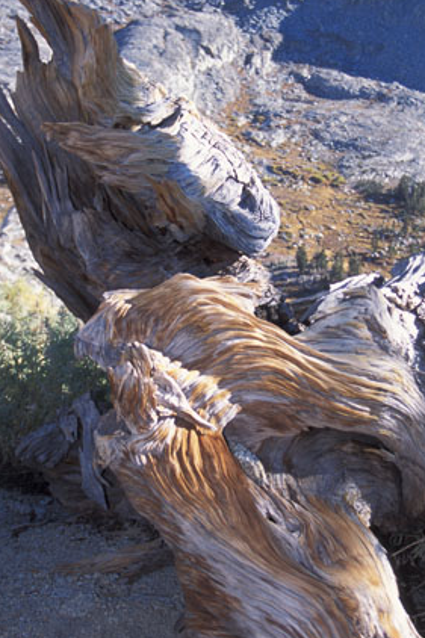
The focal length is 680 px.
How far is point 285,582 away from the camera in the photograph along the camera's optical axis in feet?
9.55

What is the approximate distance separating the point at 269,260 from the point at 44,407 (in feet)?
67.7

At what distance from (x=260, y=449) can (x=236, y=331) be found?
596mm

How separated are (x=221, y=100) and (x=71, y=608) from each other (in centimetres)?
4931

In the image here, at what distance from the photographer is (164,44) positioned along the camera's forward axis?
1995 inches

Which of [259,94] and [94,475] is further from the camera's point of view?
[259,94]

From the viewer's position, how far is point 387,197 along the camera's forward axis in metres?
36.4

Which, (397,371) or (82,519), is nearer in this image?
(397,371)

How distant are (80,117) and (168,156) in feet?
3.23

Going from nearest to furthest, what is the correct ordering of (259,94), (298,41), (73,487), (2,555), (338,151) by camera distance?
(2,555), (73,487), (338,151), (259,94), (298,41)

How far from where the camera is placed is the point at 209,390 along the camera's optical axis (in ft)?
10.6

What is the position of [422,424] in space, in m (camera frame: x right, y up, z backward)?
(1.02, -0.51, -3.28)

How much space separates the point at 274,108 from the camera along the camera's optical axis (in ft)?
162

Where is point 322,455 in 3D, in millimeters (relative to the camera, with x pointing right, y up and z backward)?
(557, -688, -3423)

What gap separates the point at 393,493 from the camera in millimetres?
3437

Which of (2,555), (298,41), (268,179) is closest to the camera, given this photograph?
(2,555)

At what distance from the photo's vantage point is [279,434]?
3.35 metres

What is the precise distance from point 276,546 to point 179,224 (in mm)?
2553

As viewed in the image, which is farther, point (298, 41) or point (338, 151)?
point (298, 41)

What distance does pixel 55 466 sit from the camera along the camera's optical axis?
17.2ft

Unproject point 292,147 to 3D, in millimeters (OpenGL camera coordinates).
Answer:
(5150, 11024, -43215)

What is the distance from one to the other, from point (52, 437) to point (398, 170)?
3795 centimetres

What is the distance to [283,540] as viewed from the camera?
117 inches
